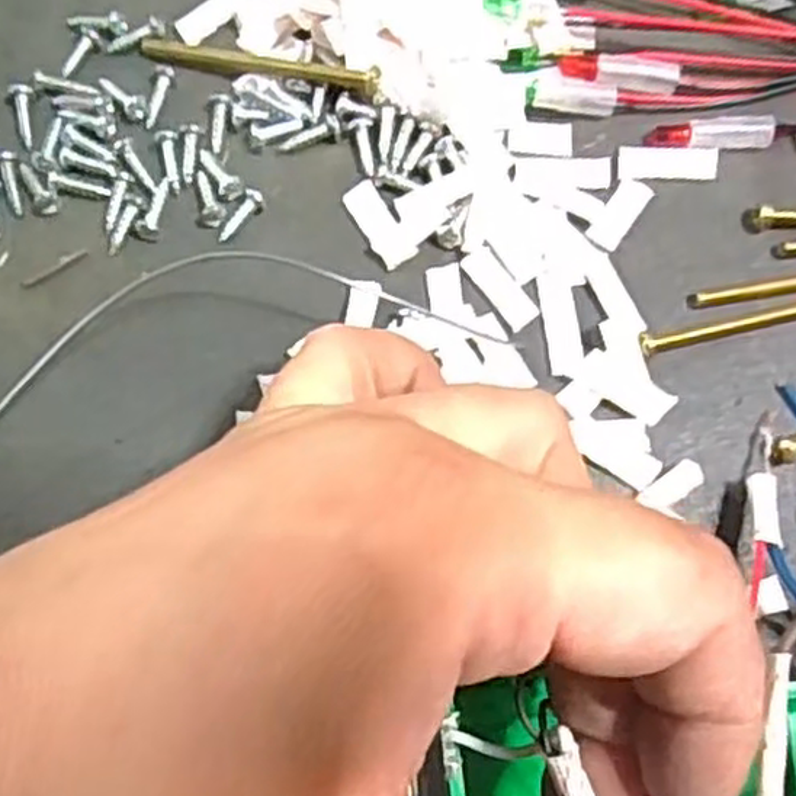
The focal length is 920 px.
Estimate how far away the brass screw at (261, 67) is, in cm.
21.1
